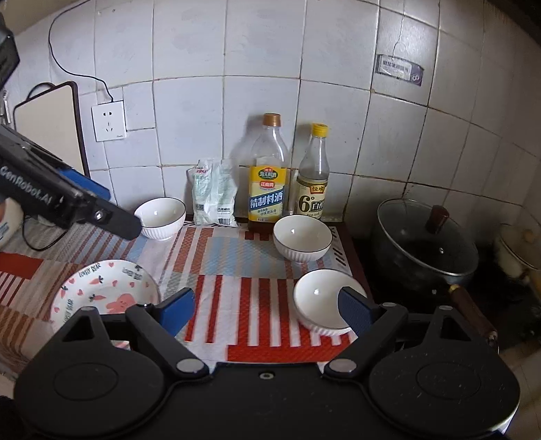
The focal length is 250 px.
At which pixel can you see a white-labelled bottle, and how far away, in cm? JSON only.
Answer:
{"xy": [313, 182], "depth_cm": 51.6}

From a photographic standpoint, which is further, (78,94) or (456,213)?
(456,213)

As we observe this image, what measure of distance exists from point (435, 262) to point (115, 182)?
0.740 m

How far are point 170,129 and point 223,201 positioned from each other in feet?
0.667

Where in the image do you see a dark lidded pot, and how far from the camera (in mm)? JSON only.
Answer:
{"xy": [424, 246], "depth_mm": 429}

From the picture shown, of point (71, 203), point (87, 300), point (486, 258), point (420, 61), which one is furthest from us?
point (486, 258)

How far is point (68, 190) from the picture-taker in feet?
0.344

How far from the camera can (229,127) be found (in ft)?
1.700

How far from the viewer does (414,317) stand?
82 millimetres

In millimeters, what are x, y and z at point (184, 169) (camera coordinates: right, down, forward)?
(-198, -120, 569)

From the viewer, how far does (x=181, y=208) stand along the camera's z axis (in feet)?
1.819

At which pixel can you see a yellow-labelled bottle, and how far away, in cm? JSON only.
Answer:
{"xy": [268, 180], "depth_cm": 51.4}

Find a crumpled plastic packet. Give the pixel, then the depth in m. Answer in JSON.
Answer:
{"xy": [215, 197], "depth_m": 0.567}

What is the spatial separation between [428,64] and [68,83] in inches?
32.11

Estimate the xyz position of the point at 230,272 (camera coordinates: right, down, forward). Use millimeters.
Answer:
(-75, 99, 481)

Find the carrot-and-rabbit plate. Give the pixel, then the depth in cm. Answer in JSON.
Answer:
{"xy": [104, 298], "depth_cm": 36.4}

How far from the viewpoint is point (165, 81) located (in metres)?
0.448

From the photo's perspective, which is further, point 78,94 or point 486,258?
point 486,258

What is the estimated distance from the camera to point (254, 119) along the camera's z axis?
1.672ft

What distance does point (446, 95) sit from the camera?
45.2 centimetres

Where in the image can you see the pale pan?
[520,249]

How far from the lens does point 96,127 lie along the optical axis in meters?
0.483

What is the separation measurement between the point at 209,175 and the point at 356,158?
0.339 metres
